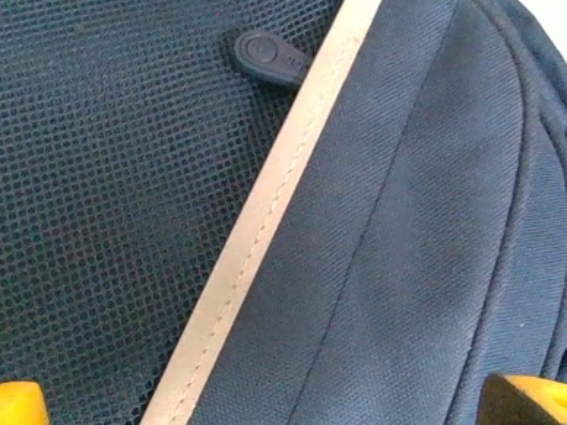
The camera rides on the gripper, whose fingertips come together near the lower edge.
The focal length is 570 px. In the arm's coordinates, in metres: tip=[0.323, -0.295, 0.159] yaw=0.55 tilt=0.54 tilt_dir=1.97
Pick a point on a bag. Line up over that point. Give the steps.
Bag: at (67, 177)
Where the gripper would land: (255, 361)
Error right in the picture ≈ -0.043 m
Error up in the picture ≈ 0.043 m
Picture right, in the arm's axes = (cos(yaw), sin(yaw)) = (cos(0.55), sin(0.55)) = (0.853, 0.523)
Picture up, in the arm's axes = (-sin(yaw), cos(yaw)) = (-0.523, 0.853)
Move = error right * picture right + error up * picture up = -0.043 * (0.853, 0.523) + 0.043 * (-0.523, 0.853) = (-0.059, 0.014) m
New position = tip + move = (0.323, -0.295) + (-0.059, 0.014) = (0.264, -0.281) m
Length of the move = sqrt((-0.059)^2 + 0.014^2) = 0.061 m
Lined up before the move (within 0.02 m)? 0.061 >= 0.02, so no
